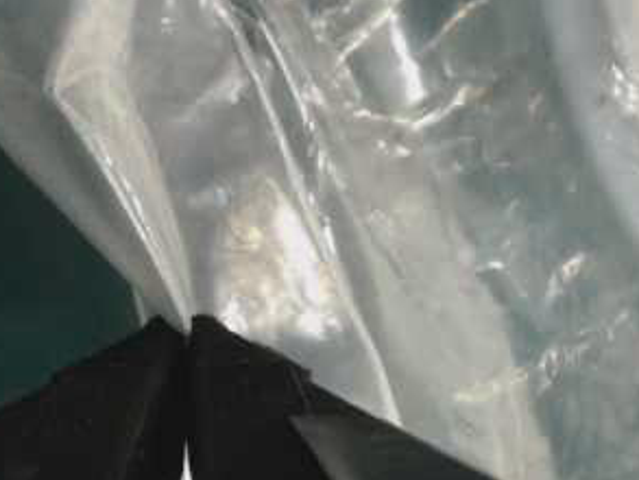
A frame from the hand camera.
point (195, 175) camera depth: 6.8 in
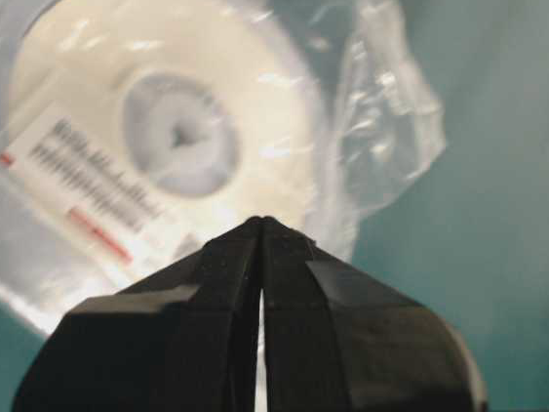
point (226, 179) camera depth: 11.6 in
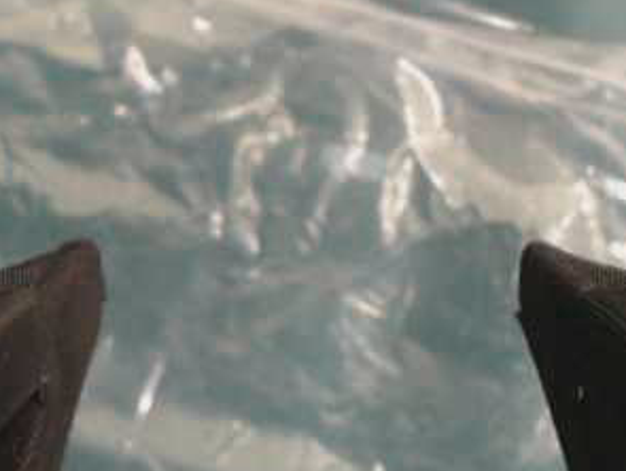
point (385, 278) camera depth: 13.9 in
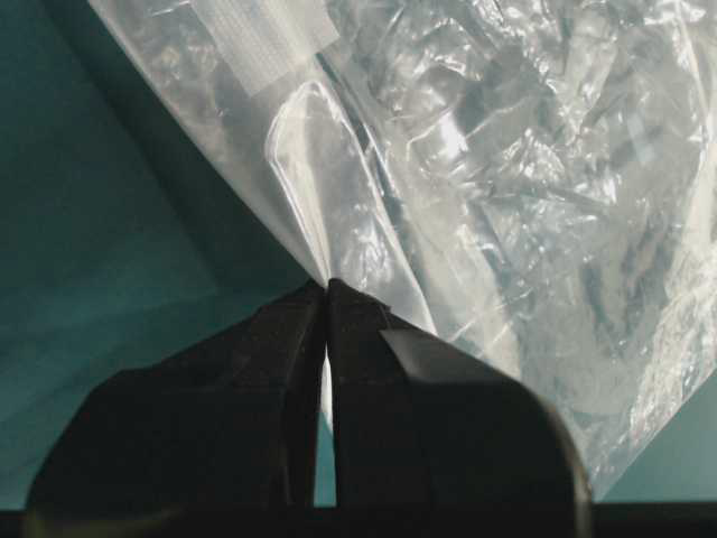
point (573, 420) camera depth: 8.9 in
